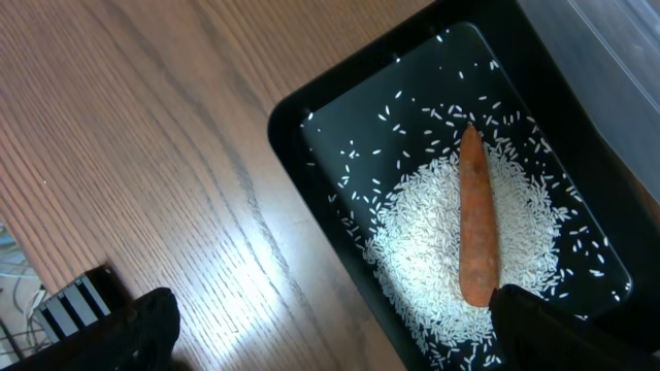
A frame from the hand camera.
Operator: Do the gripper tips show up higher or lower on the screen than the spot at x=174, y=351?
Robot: The gripper tips are higher in the picture.
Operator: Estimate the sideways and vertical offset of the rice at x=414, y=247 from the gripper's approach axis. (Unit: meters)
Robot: Move 0.063 m right and 0.085 m down.
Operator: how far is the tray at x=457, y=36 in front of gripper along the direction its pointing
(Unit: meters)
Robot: The tray at x=457, y=36: 0.204 m.
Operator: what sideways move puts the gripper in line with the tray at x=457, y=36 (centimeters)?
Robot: Approximately 9.4 cm right.
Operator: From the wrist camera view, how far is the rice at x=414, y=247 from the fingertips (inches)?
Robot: approx 6.9 in
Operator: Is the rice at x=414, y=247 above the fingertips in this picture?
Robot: Yes.
